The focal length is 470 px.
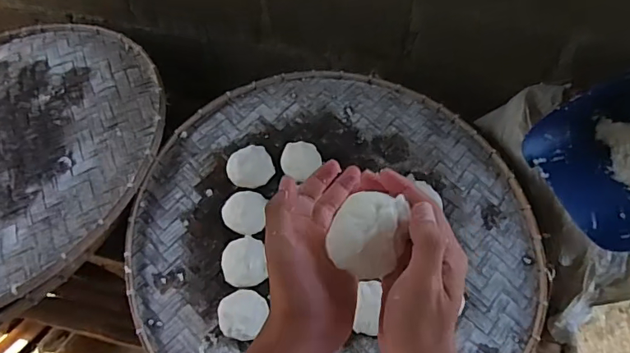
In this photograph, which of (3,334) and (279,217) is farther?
(3,334)

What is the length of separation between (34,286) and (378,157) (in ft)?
2.09

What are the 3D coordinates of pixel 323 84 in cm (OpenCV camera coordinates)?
(1.9, -19.9, 102.0)

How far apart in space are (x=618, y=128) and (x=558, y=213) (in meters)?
0.24

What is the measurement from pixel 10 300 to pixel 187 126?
41.6 centimetres

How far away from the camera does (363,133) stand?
96.4cm

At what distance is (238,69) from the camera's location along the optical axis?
1168 millimetres

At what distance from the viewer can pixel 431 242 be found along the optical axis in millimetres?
330

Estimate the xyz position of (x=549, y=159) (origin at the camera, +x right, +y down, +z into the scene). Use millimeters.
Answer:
(474, -34, 958)

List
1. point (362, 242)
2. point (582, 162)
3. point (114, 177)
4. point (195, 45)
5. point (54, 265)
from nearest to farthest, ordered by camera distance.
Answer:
1. point (362, 242)
2. point (54, 265)
3. point (114, 177)
4. point (582, 162)
5. point (195, 45)

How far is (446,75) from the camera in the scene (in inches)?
42.87

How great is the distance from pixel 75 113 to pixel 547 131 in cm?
94.9

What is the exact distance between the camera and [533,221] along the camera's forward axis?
884 mm

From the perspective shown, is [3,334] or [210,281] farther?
[3,334]

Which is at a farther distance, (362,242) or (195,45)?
(195,45)

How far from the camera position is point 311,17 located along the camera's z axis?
1.03 metres

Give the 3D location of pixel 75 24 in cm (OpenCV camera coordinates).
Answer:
(-57.6, -36.7, 113.9)

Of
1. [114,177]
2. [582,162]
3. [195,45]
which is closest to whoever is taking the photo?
[114,177]

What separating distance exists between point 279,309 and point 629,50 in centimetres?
94.6

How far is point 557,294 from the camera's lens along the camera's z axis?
989 millimetres

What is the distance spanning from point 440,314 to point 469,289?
1.728ft

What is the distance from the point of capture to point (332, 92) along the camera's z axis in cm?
100.9

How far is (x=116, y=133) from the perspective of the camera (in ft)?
2.97
